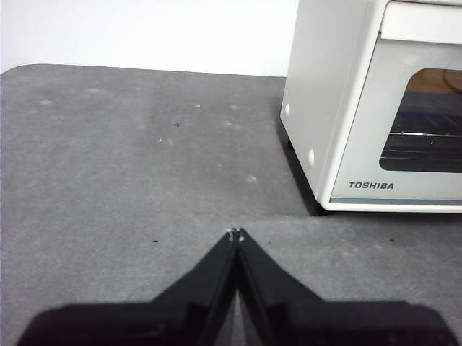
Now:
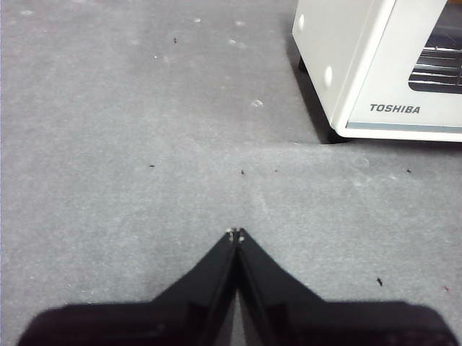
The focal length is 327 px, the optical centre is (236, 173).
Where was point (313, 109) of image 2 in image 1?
[302, 183]
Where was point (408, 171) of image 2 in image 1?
[391, 240]
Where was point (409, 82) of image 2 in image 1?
[380, 162]
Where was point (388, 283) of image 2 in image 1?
out of view
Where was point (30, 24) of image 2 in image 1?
[49, 112]
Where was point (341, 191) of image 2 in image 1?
[330, 261]
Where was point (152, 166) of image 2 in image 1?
[156, 242]
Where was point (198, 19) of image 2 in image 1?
[198, 105]
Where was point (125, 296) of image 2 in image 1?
out of view
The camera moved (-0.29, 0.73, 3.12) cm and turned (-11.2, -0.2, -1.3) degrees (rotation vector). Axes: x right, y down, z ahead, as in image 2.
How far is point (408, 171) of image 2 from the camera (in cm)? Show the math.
Match in image 1: (391, 240)
Lens distortion: small
Without the rotation = (391, 240) rotated by (11.2, 0.2, 1.3) degrees = (388, 179)
Parallax in x = 388 − 408 = -20 px
Pixels from centre = 388 − 236 = 152 px
Depth = (focal length × move right − pixels from centre × move ahead) / parallax = (327 × (-0.29) − 152 × 3.12) / (-20) = (-94.83 − 474.24) / (-20) = -569.07 / (-20) = 28.5 cm
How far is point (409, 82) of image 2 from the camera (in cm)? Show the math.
Match in image 1: (380, 162)
Lens distortion: small
Without the rotation = (380, 162) rotated by (11.2, 0.2, 1.3) degrees = (386, 100)
Parallax in x = 386 − 409 = -23 px
Pixels from centre = 386 − 236 = 150 px
Depth = (focal length × move right − pixels from centre × move ahead) / parallax = (327 × (-0.29) − 150 × 3.12) / (-23) = (-94.83 − 468) / (-23) = -562.83 / (-23) = 24.5 cm
